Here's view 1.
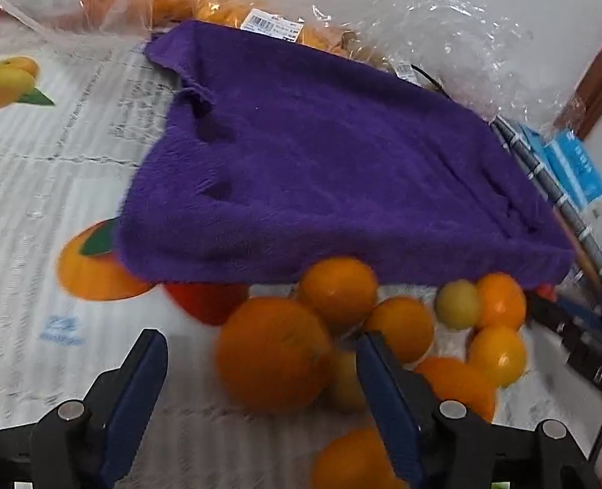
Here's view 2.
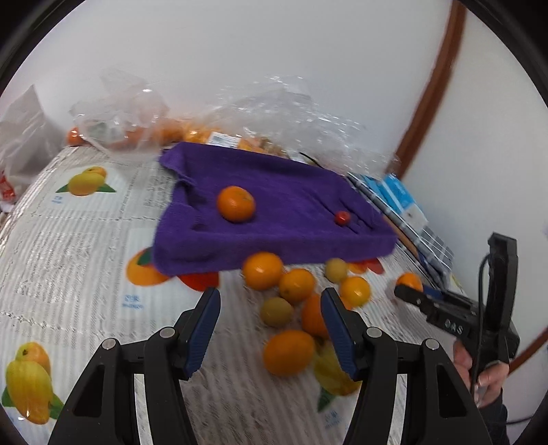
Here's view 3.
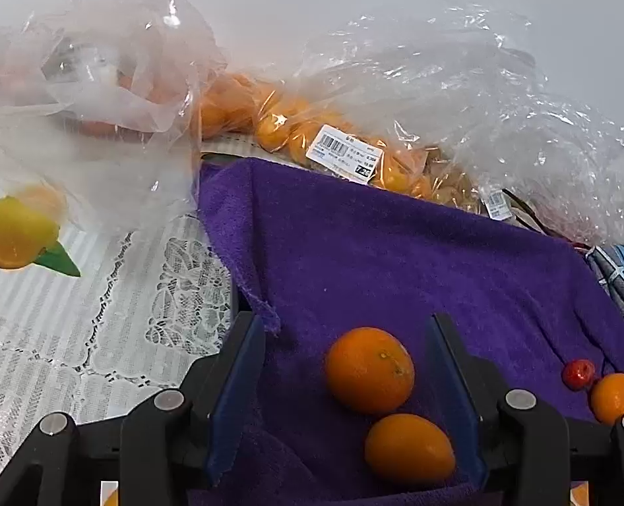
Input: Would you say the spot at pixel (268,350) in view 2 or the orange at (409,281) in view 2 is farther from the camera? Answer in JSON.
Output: {"answer": "orange at (409,281) in view 2"}
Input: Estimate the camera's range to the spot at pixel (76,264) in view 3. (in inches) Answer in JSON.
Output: {"answer_in": 7.4}
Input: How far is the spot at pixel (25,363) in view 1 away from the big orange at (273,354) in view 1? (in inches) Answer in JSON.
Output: {"answer_in": 3.5}
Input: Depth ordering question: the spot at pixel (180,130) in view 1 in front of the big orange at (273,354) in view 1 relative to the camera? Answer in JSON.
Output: {"answer": false}
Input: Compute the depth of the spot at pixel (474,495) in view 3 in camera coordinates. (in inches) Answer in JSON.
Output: {"answer_in": 5.2}
